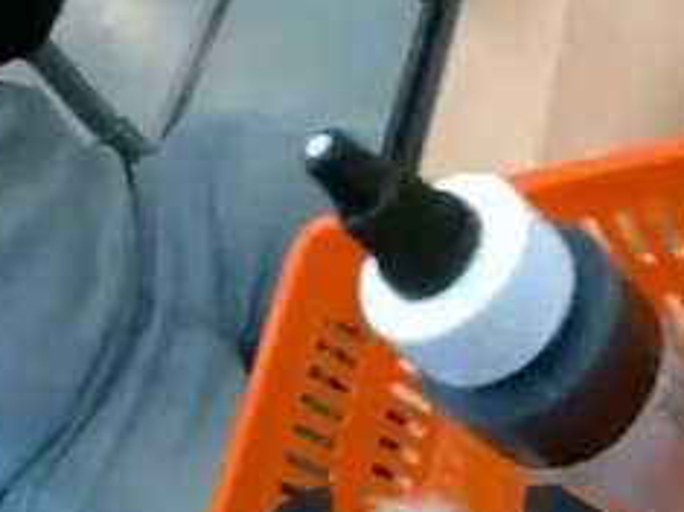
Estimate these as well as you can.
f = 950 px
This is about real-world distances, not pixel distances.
The segment joining pixel (423, 411) and pixel (213, 260) has a length of 59.6 cm.
Measured in 3D, the distance from pixel (161, 24) to pixel (103, 10) is 45.2 cm.
The z-distance from the camera to pixel (333, 368) is 21.8 cm.
Pixel (423, 411) sits 23.1 cm from the camera.
The distance from the camera to pixel (161, 24) is 278.1 cm.
Of pixel (406, 272) and pixel (336, 280), the shallower in depth is pixel (406, 272).
Seen from the camera, pixel (103, 10) lies at a depth of 313.2 cm.
The image puts pixel (213, 260) at a depth of 81.1 cm.
